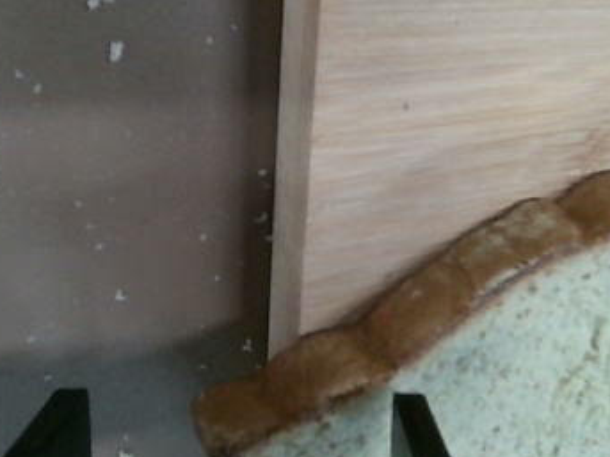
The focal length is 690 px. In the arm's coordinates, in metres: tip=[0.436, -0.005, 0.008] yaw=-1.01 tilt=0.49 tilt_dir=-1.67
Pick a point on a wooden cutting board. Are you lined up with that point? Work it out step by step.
Wooden cutting board: at (493, 45)
Spot straight below the gripper: (245, 422)
Gap right in the image: about 0.060 m
Gap up in the image: about 0.085 m
Image right, in the arm's axes = (cos(yaw), sin(yaw)) = (cos(-1.01), sin(-1.01)) = (0.532, -0.847)
Image up, in the arm's axes = (-sin(yaw), cos(yaw)) = (0.847, 0.532)
Move = gap right * image right + gap up * image up = 0.060 * (0.532, -0.847) + 0.085 * (0.847, 0.532) = (0.104, -0.006) m
New position = tip + move = (0.436, -0.005) + (0.104, -0.006) = (0.540, -0.011) m
Length of the move = sqrt(0.104^2 + (-0.006)^2) = 0.104 m
Lined up (within 0.02 m)? 0.104 >= 0.02, so no
